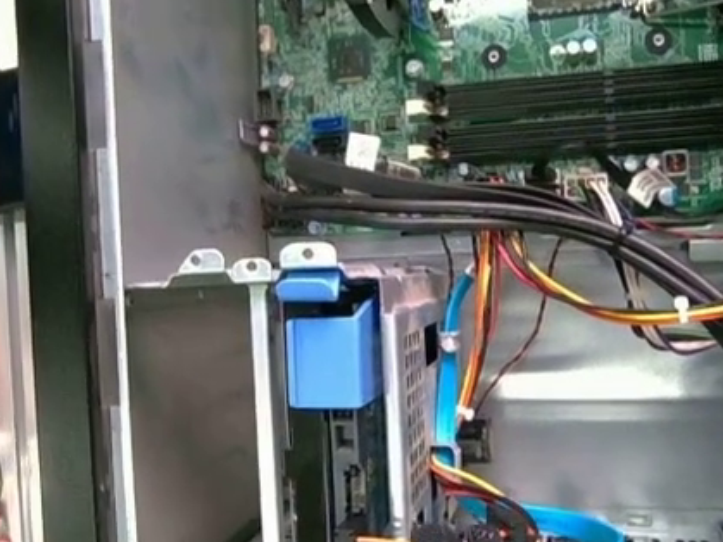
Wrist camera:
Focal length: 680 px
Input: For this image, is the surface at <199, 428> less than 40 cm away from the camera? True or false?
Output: True
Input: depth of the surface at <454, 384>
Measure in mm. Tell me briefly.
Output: The distance from the camera to the surface at <454, 384> is 271 mm.
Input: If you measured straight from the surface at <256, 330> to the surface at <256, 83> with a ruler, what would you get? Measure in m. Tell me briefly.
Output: The distance separating the surface at <256, 330> and the surface at <256, 83> is roughly 0.189 m.
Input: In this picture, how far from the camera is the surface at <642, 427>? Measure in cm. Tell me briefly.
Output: In camera coordinates, the surface at <642, 427> has a depth of 31.9 cm.
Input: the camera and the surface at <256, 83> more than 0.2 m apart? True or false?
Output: True
